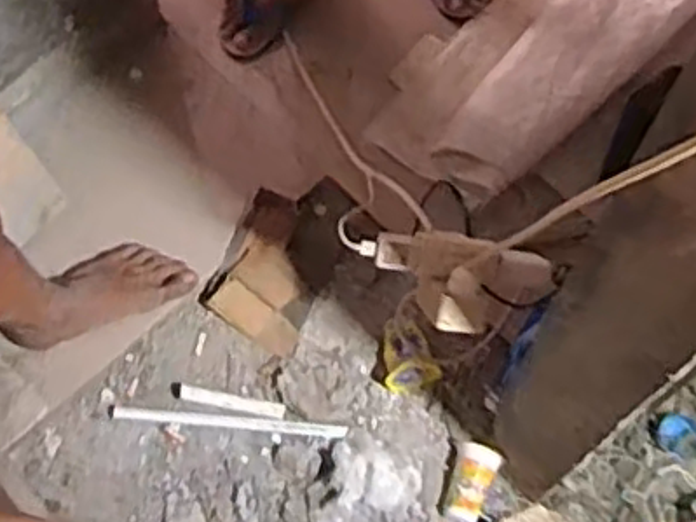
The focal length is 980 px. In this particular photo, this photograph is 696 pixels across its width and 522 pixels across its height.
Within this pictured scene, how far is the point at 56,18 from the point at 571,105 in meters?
0.740

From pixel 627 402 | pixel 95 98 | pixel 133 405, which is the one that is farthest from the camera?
pixel 95 98

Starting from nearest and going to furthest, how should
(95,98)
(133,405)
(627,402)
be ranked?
(627,402), (133,405), (95,98)

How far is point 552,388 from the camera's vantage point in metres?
1.045

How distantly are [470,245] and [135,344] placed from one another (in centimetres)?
51.4

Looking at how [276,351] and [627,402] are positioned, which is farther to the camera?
[276,351]

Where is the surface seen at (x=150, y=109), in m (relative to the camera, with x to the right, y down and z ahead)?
(-0.312, -0.240, 1.530)

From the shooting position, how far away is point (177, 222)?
5.186ft

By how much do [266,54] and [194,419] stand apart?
1.919 ft

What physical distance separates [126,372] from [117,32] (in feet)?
1.659

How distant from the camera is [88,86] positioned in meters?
1.481

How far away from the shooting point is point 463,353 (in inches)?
53.43

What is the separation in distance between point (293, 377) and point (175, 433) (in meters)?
0.182

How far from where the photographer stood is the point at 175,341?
1.383 m

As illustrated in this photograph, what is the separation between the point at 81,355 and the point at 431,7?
78.7cm

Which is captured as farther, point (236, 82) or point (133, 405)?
point (236, 82)

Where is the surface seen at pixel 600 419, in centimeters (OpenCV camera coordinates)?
(24.6, 15.5, 97.2)

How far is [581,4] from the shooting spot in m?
1.537

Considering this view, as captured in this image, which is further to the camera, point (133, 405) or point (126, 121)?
point (126, 121)

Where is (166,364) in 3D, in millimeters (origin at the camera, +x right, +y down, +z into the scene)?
(-258, 146, 1375)

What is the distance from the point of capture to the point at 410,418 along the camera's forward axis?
135.2 cm

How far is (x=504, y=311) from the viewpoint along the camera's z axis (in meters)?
1.351

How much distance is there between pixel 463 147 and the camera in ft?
4.620
